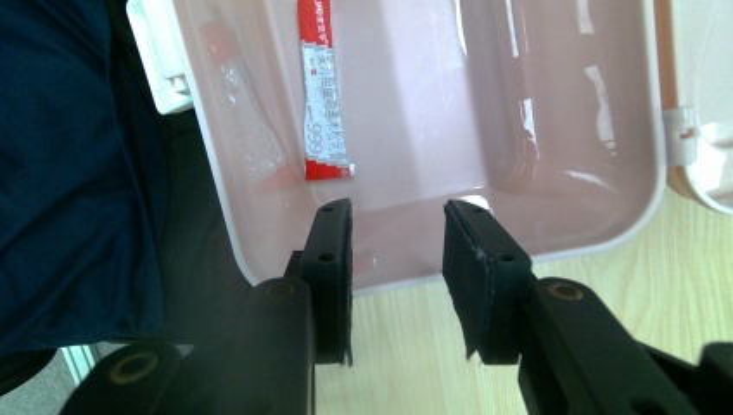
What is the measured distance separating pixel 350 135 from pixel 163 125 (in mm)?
180

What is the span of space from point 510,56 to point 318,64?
0.406ft

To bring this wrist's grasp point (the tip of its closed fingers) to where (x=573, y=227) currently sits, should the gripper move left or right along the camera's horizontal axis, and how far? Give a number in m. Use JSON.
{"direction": "right", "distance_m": 0.083}

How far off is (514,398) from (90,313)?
359 millimetres

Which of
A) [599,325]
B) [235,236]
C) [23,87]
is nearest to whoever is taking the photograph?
[599,325]

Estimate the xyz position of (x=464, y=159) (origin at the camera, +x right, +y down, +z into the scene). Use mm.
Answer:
(67, -32, 257)

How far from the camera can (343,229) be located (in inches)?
3.58

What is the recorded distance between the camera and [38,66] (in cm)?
28.6

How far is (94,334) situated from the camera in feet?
1.09

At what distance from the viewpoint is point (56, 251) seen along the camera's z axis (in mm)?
298

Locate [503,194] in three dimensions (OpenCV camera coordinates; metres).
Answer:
(0.091, -0.008, 0.248)

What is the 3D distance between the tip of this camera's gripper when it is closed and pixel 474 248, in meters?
0.03

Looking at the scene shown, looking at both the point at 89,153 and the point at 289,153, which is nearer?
the point at 289,153

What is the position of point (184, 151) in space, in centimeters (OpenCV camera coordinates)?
(-15.9, -4.9, 32.7)

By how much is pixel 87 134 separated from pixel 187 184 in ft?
0.27

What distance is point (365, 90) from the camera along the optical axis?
25.2 centimetres

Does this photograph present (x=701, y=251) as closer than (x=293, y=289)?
No

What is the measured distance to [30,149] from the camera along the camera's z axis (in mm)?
281

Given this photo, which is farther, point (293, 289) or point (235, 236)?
point (235, 236)

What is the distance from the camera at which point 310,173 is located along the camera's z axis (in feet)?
0.84

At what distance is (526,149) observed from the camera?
24.9 cm

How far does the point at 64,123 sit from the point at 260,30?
0.604 feet

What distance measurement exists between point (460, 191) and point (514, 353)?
190 mm

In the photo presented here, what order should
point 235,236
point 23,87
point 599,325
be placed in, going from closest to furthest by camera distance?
point 599,325
point 235,236
point 23,87

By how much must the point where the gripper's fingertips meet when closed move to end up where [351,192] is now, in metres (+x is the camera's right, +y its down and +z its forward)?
(-0.019, -0.017, 0.153)

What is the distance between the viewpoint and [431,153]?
258mm

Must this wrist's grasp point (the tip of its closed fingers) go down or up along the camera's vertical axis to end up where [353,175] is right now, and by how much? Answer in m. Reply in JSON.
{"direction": "up", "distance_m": 0.028}
